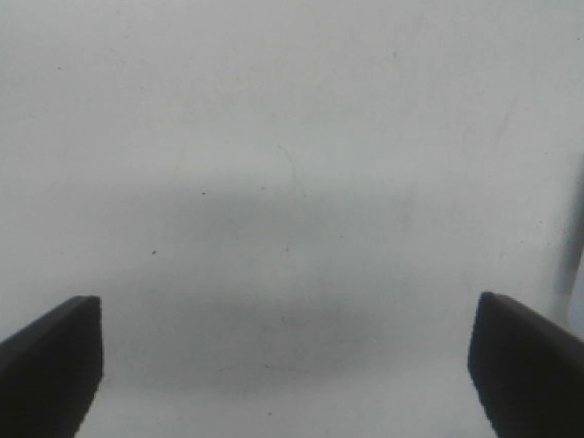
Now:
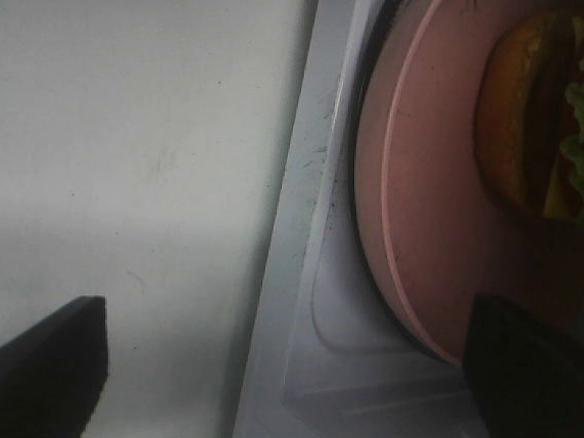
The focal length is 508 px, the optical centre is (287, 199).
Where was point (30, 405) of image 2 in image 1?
on the gripper
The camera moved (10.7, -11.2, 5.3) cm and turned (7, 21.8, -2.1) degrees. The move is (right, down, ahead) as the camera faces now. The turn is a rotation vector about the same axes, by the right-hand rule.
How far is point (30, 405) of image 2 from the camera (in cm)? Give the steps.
In image 1: it moves with the camera, so can't triangulate
Depth by eye ≈ 8.6 cm
